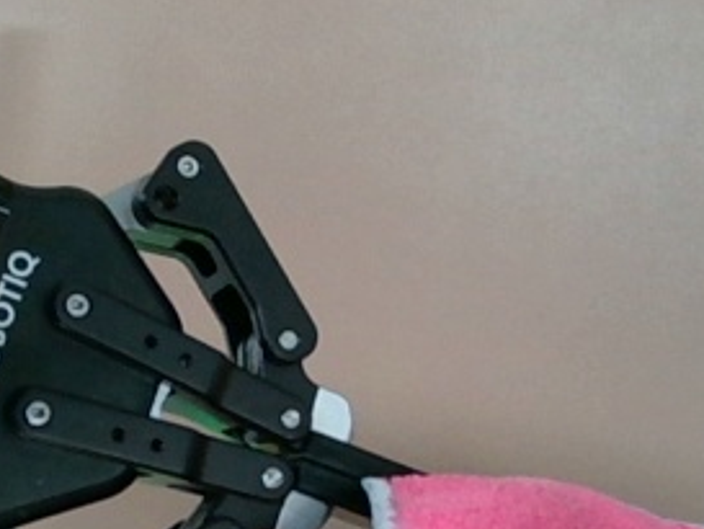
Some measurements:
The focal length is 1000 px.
Work out how far point column 292, row 169 is from the camera's viewpoint. In cm, please.
It's 73.8 centimetres away.

For this image, determine the depth of point column 563, row 476. In cm, please.
Depth: 64.2 centimetres.

At what distance from the camera does point column 246, row 468 appear (cm)?
The camera is 21.0 centimetres from point column 246, row 468.

how far is point column 315, row 414 from point column 246, row 122 in real life
In cm, please.
Roughly 55.7 centimetres.

What's the depth to point column 246, row 122 (cm)?
The camera is 75.6 centimetres from point column 246, row 122.

